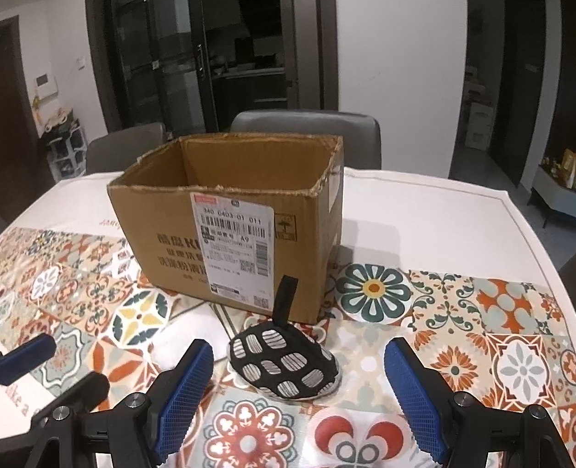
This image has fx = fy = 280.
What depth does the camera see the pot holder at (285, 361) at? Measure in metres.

It's about 0.195 metres away.

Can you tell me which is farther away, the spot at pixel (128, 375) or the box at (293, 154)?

The box at (293, 154), by depth.

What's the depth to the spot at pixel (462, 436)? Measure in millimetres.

50 millimetres from the camera.

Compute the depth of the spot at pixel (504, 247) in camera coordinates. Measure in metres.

Somewhere near 0.355 metres.

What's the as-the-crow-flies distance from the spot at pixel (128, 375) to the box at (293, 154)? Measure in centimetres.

I get 30.9 centimetres.

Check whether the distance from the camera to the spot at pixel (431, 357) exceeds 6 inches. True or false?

True.

